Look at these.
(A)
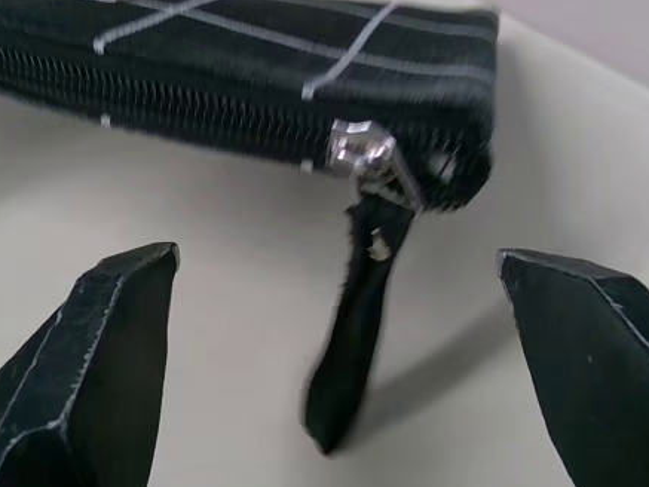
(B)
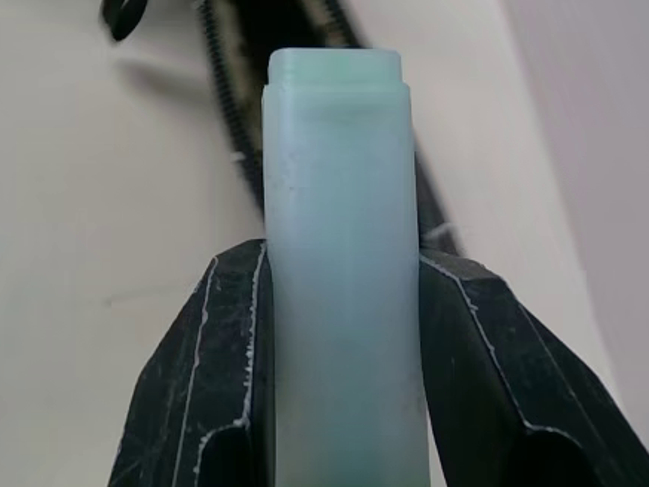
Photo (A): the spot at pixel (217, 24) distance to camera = 13 centimetres
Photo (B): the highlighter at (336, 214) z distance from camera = 9 centimetres
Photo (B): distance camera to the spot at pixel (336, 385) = 9 centimetres
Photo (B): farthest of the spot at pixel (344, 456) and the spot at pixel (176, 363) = the spot at pixel (344, 456)
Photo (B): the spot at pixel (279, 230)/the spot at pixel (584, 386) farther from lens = the spot at pixel (279, 230)
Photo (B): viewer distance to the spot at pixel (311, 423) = 9 centimetres
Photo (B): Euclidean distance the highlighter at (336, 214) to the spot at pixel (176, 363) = 4 centimetres
